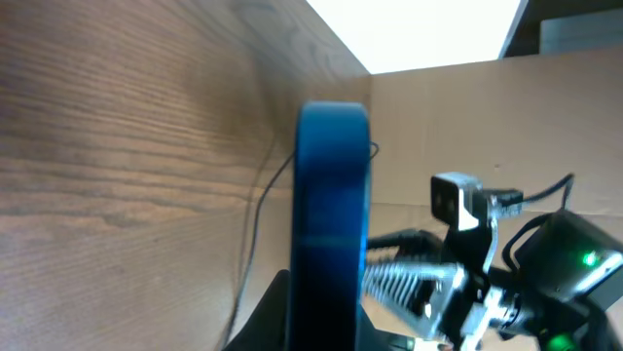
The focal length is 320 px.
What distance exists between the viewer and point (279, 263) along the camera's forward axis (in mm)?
502

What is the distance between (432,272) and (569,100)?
2.697 feet

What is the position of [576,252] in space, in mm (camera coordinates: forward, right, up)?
(247, 207, -60)

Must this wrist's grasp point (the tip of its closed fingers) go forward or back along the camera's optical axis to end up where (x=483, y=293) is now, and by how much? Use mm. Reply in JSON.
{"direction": "forward", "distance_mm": 139}

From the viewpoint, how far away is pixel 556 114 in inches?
31.25

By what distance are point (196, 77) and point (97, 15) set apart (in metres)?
0.103

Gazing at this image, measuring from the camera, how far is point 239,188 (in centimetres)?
40.3

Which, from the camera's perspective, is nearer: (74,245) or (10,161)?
(10,161)

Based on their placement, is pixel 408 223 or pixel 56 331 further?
pixel 408 223

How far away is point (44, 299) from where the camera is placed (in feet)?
0.687

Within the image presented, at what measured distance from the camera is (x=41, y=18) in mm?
204

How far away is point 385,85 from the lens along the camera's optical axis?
99.8cm

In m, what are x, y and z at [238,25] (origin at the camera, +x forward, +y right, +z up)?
(0.390, -0.094, 0.186)

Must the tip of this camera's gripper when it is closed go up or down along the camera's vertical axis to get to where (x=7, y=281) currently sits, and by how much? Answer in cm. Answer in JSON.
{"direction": "down", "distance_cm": 3.1}

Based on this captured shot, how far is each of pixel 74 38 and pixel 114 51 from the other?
2.9cm

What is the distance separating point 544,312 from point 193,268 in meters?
0.336

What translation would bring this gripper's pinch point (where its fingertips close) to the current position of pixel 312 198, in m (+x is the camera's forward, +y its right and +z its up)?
(-0.040, 0.001, 0.030)

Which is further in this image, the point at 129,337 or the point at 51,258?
the point at 129,337

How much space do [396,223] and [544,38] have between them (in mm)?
642

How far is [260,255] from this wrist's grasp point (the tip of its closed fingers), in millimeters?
372

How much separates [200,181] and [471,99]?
0.813 meters

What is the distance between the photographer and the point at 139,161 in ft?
0.890

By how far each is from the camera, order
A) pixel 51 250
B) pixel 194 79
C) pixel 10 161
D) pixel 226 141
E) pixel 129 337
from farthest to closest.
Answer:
pixel 226 141 → pixel 194 79 → pixel 129 337 → pixel 51 250 → pixel 10 161

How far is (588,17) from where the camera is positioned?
788 mm

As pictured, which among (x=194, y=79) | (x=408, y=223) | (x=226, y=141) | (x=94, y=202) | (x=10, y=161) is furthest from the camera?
(x=408, y=223)

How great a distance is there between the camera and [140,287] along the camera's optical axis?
27.6cm

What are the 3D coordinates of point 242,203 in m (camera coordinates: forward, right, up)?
(0.411, -0.092, -0.035)
